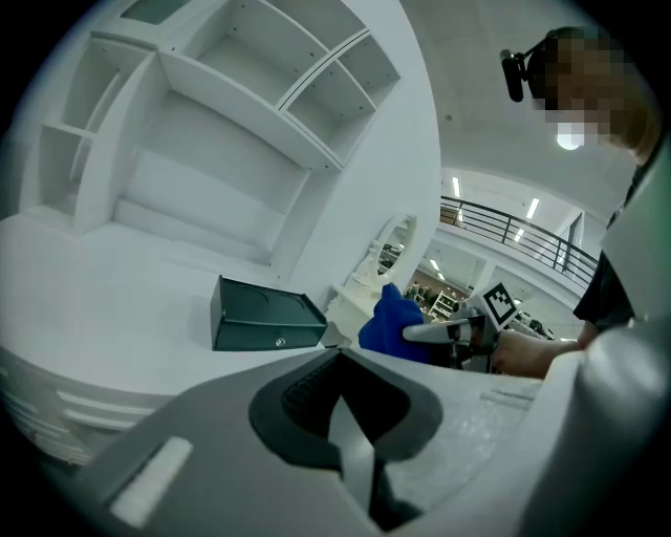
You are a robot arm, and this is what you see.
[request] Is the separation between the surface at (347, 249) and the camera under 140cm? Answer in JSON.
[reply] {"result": true}
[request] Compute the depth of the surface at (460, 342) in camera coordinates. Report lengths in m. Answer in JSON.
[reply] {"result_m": 0.184}
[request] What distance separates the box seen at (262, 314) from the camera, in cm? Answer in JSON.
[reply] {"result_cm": 28.3}
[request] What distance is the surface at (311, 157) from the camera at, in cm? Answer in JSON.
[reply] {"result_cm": 51.3}
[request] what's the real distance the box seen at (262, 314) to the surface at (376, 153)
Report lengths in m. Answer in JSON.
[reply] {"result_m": 1.038}
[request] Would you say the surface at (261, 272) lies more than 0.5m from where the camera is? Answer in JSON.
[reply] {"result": true}
